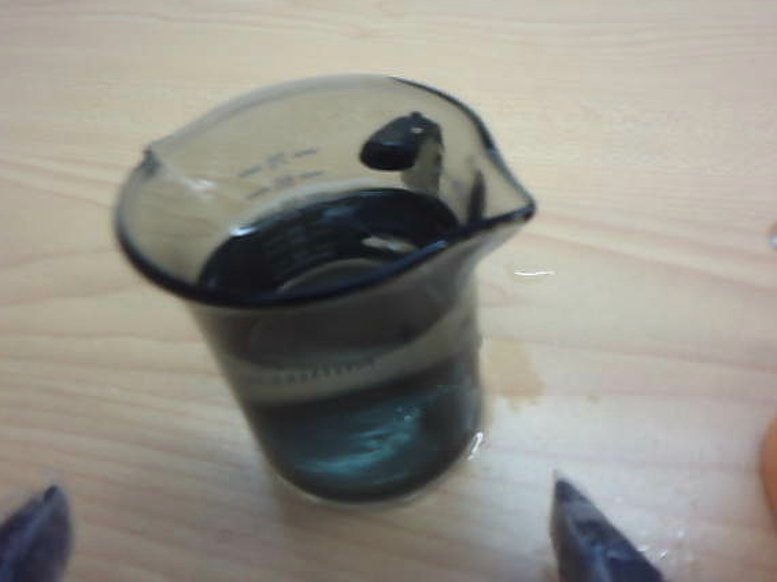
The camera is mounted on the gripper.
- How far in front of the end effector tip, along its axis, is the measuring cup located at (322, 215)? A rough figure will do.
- 5 centimetres
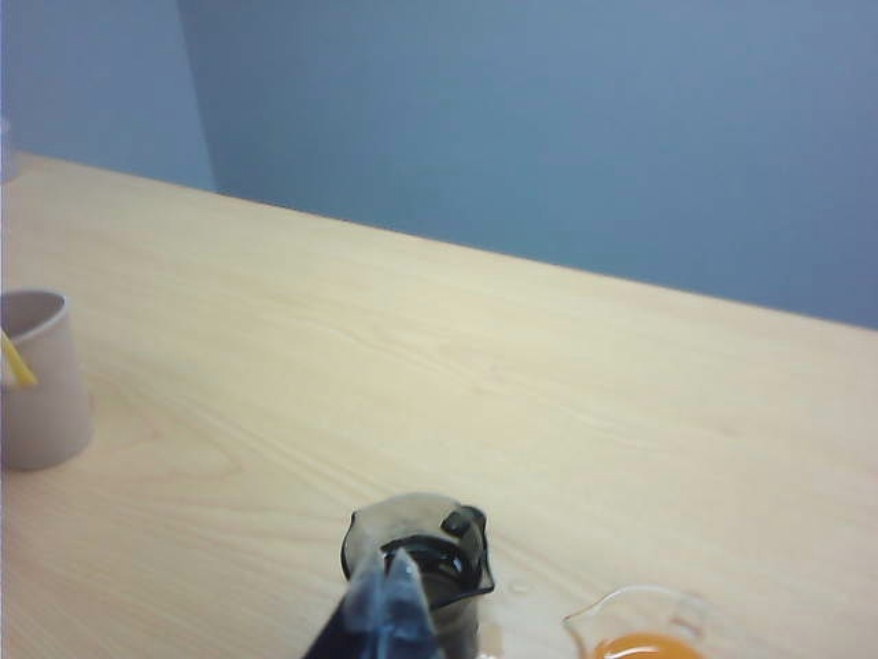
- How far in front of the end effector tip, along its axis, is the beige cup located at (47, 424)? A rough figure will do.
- 22 centimetres
